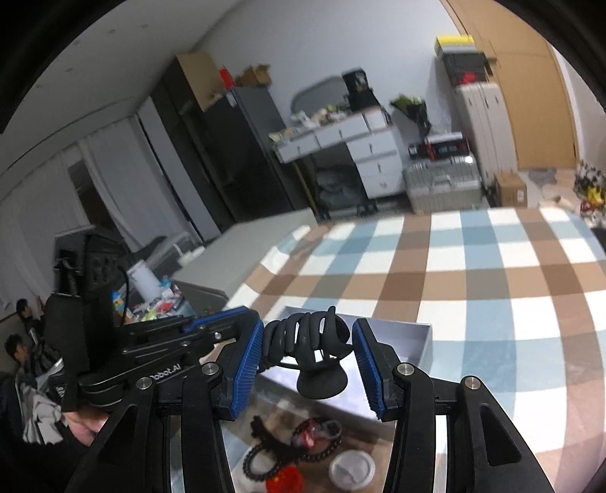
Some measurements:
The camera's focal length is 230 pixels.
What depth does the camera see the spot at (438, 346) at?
219 millimeters.

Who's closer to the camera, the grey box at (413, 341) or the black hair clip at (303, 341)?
The black hair clip.

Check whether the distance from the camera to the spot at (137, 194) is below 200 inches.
Yep.

